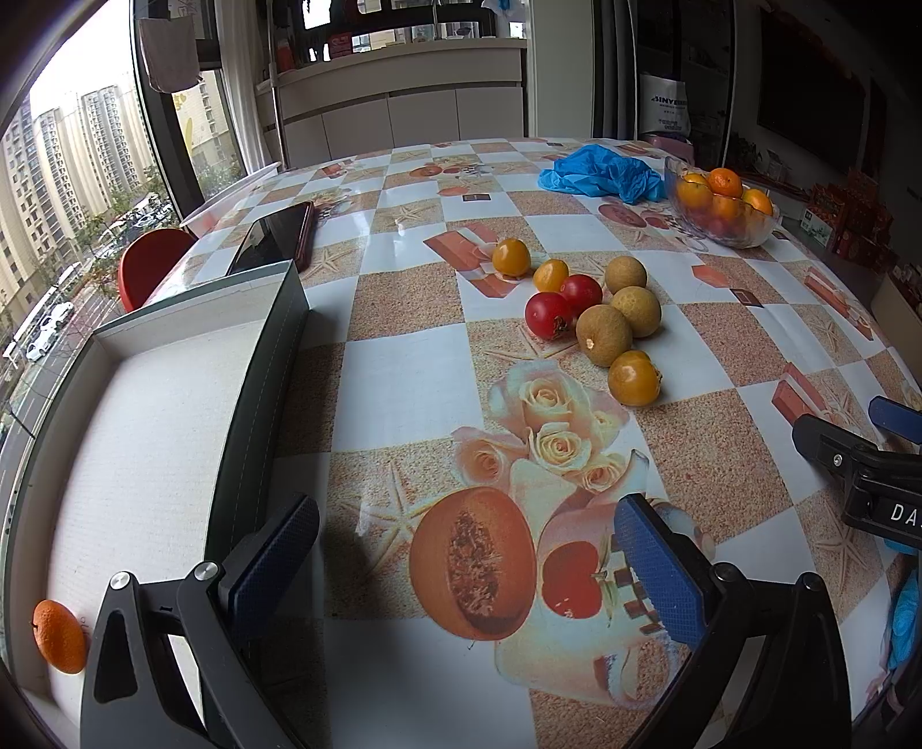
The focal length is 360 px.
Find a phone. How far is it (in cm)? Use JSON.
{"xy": [280, 235], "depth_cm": 27.3}
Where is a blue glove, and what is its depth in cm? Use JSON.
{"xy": [593, 170], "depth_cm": 28.7}
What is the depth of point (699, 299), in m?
0.186
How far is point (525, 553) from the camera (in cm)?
10.8
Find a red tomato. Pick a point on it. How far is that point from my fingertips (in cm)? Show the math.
Where the fingertips would meet: at (464, 486), depth ≈ 13.1 cm
Red tomato: at (548, 316), depth ≈ 15.4 cm
Ahead = object depth - fingertip depth = 15.4 - 13.1 = 2.3 cm
Right of the fingertips ≈ 3.8 cm
Down from the fingertips ≈ -7.0 cm
Straight-line distance = √(ahead² + right² + down²) = √(2.3² + 3.8² + (-7.0)²) = 8.3 cm
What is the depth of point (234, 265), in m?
0.250
